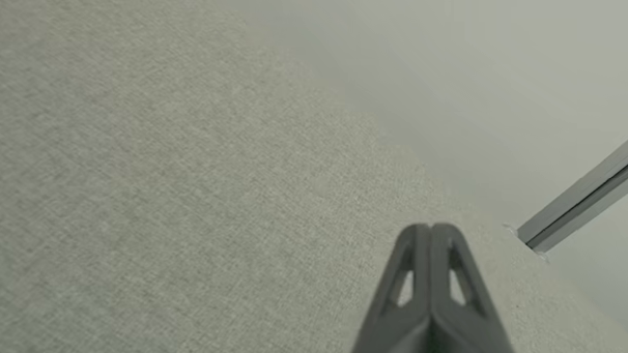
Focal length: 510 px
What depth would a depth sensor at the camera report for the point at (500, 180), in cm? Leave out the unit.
72.3

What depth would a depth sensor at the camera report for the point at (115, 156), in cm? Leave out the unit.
24.9

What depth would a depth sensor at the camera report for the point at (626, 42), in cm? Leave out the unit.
57.9

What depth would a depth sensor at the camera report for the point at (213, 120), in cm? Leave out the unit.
30.5

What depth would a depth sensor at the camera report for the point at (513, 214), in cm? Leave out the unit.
73.7

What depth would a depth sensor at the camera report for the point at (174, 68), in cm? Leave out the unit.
32.3

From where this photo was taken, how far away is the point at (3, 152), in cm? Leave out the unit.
22.3

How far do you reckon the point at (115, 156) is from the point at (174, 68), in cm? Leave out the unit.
9.2

